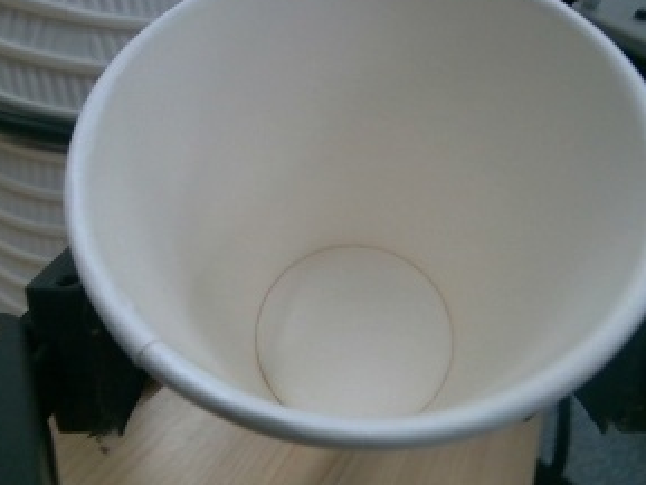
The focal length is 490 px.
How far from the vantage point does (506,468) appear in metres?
0.251

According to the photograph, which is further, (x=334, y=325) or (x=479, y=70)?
(x=334, y=325)

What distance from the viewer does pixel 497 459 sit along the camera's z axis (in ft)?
0.833

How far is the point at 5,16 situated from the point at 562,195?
14.5 cm

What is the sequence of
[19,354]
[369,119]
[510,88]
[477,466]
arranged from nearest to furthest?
1. [19,354]
2. [510,88]
3. [369,119]
4. [477,466]

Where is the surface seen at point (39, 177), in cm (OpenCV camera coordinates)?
(-9.2, -2.1, 15.4)

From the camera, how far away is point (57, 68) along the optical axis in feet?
0.440

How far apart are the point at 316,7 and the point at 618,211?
0.065 meters

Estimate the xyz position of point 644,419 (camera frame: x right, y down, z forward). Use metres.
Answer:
(0.054, 0.030, 0.082)

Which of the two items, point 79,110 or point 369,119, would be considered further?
point 79,110

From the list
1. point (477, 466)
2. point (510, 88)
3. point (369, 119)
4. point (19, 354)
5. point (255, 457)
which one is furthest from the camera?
point (477, 466)

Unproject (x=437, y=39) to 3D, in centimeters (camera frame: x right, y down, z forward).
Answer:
(2.2, -4.0, 9.4)

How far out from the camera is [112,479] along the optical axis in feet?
0.628

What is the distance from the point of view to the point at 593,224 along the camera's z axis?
0.078 m

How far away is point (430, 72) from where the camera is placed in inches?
3.88

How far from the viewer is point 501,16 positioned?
3.37 inches

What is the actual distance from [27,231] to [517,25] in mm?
163

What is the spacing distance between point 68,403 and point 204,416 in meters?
0.154

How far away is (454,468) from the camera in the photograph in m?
0.242

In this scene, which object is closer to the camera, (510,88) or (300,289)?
(510,88)

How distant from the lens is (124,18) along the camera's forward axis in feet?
0.435

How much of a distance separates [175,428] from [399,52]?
188 millimetres
